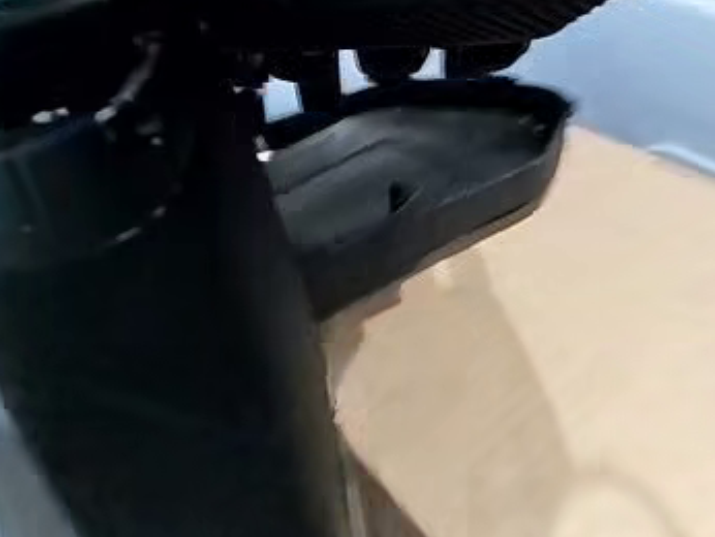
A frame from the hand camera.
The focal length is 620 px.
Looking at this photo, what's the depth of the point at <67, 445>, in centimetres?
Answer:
6.3
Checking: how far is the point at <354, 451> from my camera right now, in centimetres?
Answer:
20.6
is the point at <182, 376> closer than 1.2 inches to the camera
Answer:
No
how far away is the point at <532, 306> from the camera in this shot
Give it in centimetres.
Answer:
24.6
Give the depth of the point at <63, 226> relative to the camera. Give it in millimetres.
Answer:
52
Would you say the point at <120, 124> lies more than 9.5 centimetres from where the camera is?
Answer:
No
